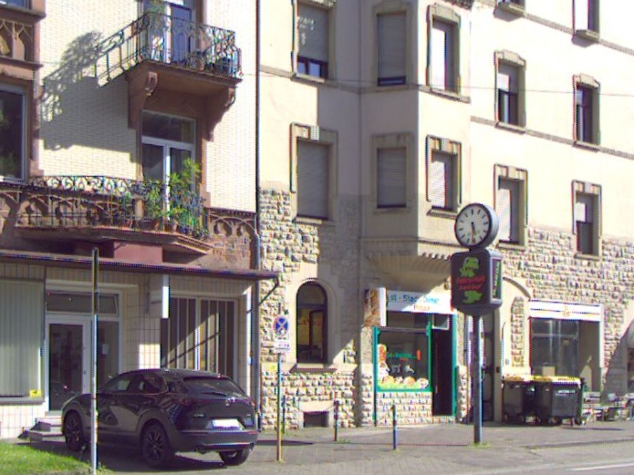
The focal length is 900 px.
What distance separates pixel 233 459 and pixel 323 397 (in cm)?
884

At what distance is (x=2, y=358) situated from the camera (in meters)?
17.4

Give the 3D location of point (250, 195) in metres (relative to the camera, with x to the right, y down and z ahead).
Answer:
(-1.66, -0.96, 22.06)

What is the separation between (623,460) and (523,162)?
14015 millimetres

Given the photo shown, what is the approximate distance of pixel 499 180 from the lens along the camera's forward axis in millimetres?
28490

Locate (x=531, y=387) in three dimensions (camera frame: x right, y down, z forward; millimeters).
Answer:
(6019, 4120, 26257)

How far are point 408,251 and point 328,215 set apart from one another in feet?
7.71

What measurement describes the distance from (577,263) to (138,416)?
19837mm

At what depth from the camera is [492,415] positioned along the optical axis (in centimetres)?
2565

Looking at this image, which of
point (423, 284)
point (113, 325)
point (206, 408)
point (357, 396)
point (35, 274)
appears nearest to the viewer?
point (206, 408)

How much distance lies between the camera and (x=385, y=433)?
19.4 meters

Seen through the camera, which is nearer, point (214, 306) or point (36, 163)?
point (36, 163)

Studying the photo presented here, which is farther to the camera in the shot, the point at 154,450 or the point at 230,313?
the point at 230,313

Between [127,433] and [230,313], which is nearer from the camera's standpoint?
[127,433]

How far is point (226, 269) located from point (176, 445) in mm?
6254

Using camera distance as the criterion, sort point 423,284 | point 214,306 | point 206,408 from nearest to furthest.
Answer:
point 206,408 → point 214,306 → point 423,284

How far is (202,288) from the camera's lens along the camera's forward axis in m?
21.2

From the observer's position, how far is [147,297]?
19.4 m

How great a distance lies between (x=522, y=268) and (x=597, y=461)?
498 inches

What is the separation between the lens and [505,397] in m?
26.5

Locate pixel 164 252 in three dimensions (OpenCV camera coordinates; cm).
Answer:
(-346, 31, 2026)

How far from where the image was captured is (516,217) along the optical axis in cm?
2865

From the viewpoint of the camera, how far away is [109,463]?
12.8 m
